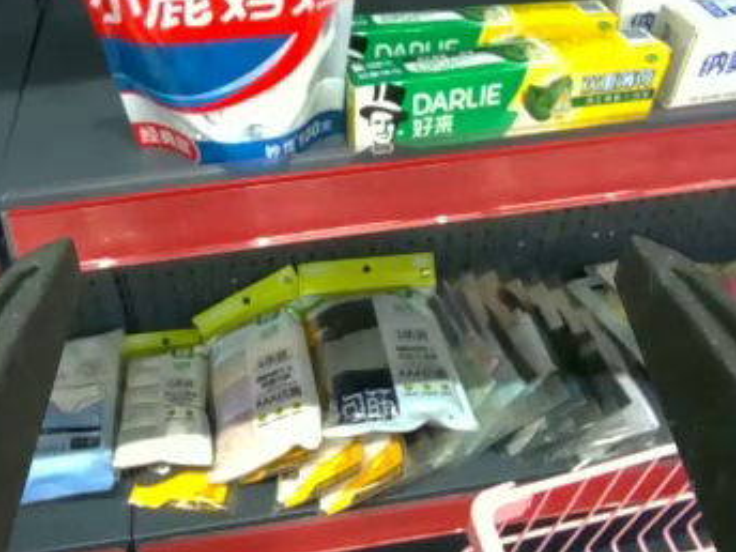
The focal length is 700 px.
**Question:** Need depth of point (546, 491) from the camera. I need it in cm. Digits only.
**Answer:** 49.2

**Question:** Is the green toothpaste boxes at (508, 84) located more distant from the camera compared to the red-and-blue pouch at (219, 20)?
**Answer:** Yes.

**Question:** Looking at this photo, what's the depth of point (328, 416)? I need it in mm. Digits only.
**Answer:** 693

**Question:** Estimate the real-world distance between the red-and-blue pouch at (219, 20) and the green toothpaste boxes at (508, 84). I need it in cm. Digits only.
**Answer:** 16.6

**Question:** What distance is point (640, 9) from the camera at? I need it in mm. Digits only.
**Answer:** 488

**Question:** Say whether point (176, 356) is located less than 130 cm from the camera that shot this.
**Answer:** Yes.

